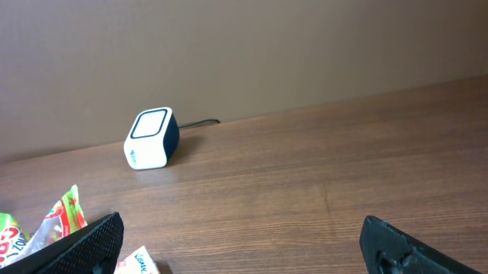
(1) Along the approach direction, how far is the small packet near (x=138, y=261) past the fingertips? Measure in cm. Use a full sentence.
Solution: The along-axis distance from the fingertips to the small packet near (x=138, y=261) works out to 11 centimeters.
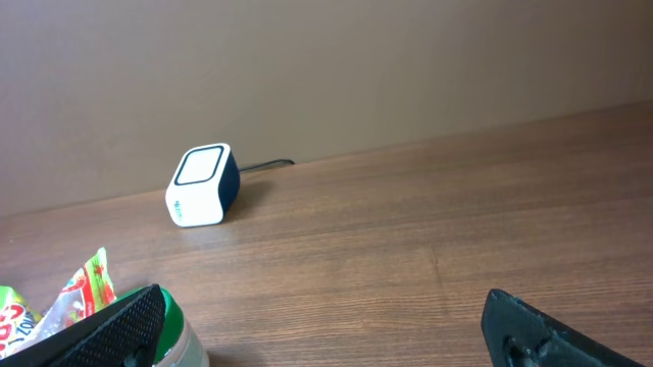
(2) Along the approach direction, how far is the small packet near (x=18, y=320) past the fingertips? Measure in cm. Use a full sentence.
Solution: The along-axis distance from the fingertips to the small packet near (x=18, y=320) works out to 17 centimeters.
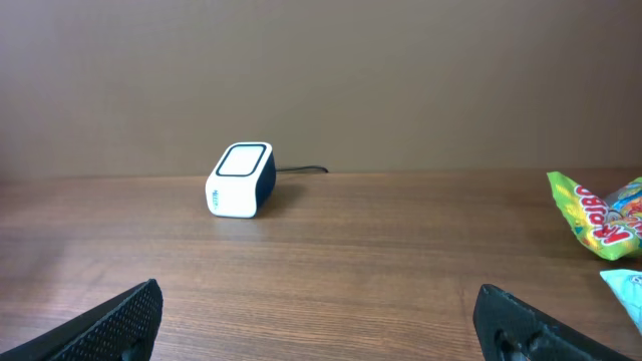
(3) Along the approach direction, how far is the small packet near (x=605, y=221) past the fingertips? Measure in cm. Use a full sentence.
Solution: The along-axis distance from the fingertips to the small packet near (x=605, y=221) works out to 24 centimeters.
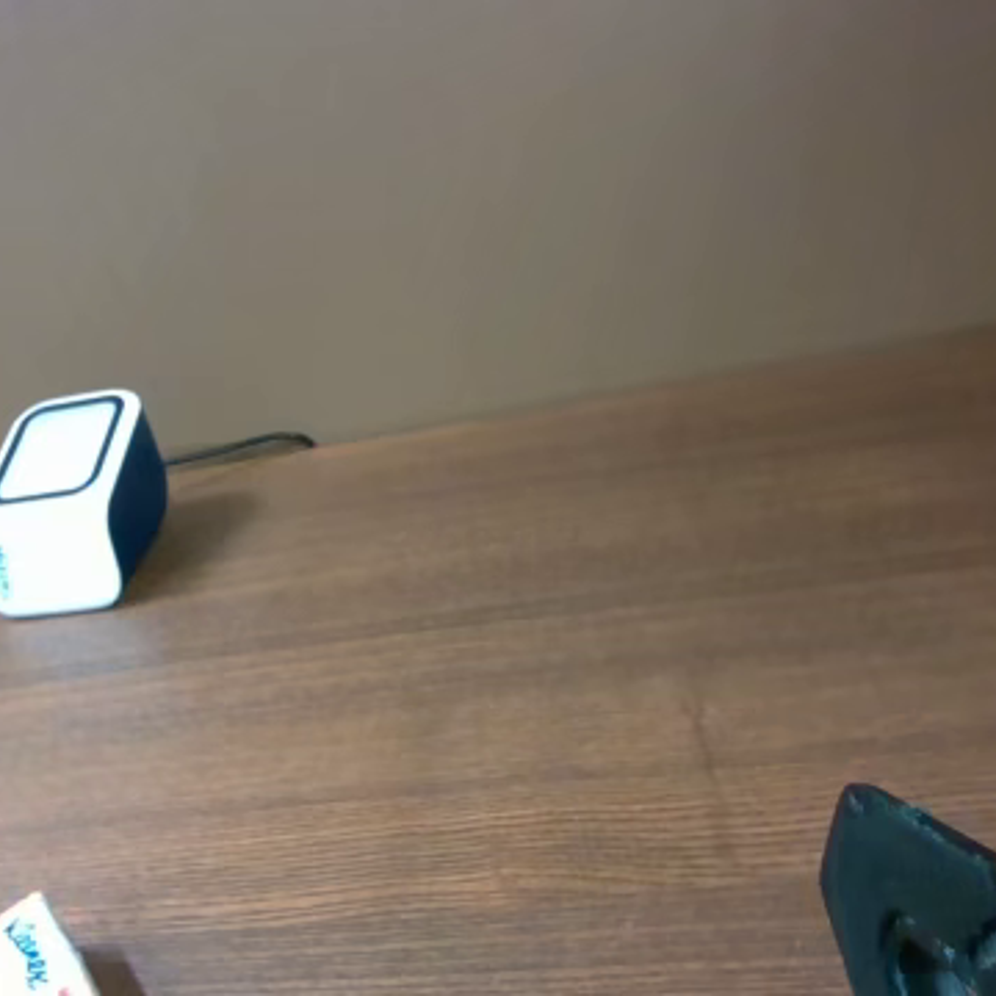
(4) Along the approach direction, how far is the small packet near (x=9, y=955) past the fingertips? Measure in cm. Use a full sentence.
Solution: The along-axis distance from the fingertips to the small packet near (x=9, y=955) works out to 11 centimeters.
